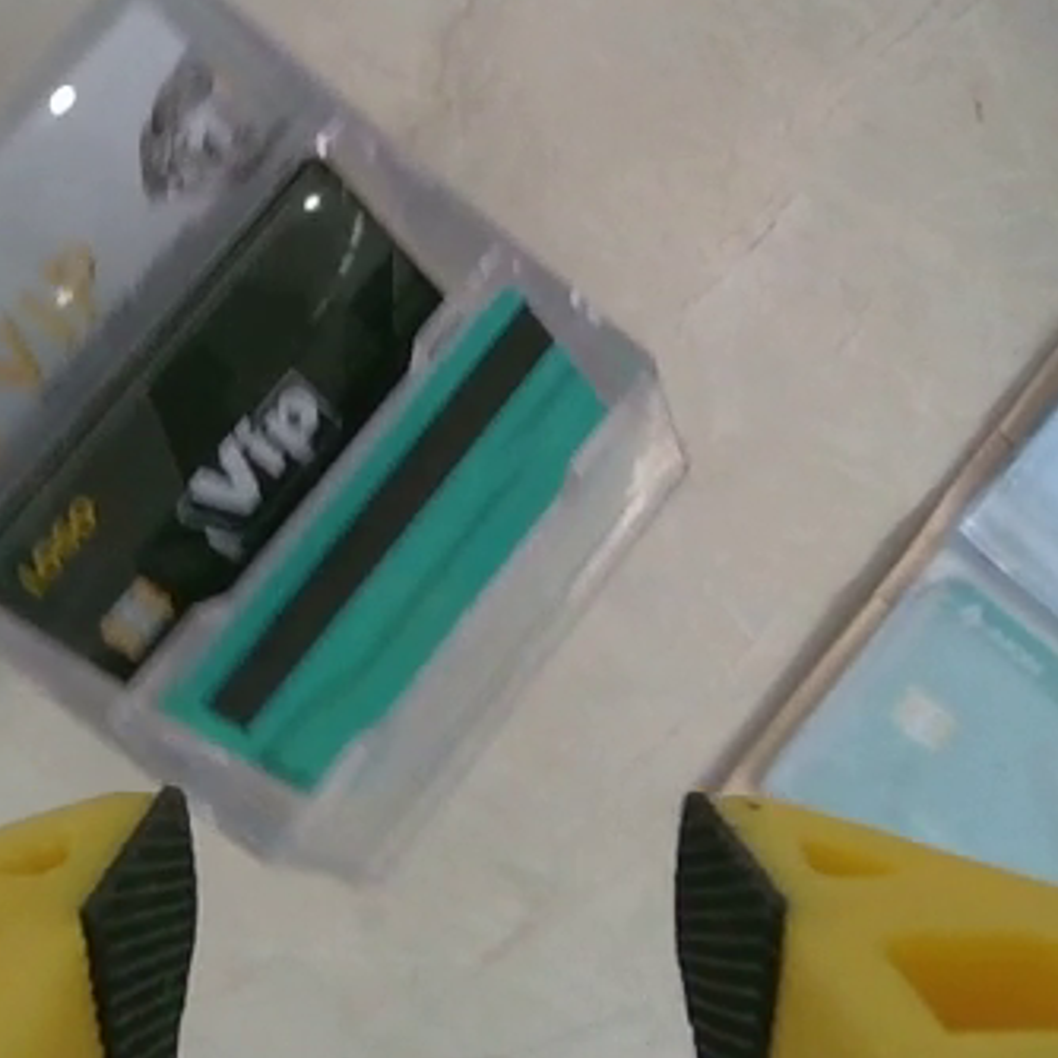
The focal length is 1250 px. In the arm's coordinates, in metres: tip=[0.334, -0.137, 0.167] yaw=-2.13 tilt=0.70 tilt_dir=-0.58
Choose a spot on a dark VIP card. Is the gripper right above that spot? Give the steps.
Dark VIP card: at (201, 448)
Going straight down, the gripper lands at: (421, 767)
Offset right in the image ≈ -0.036 m
Offset up in the image ≈ 0.052 m
Image right, in the arm's axes = (cos(yaw), sin(yaw)) = (cos(-2.13), sin(-2.13)) = (-0.531, -0.848)
Image up, in the arm's axes = (-sin(yaw), cos(yaw)) = (0.848, -0.531)
Move = offset right * image right + offset up * image up = -0.036 * (-0.531, -0.848) + 0.052 * (0.848, -0.531) = (0.063, 0.003) m
Goal = tip + move = (0.334, -0.137) + (0.063, 0.003) = (0.397, -0.134) m
Distance to move = sqrt(0.063^2 + 0.003^2) = 0.063 m
Lined up (within 0.02 m)? 0.063 >= 0.02, so no
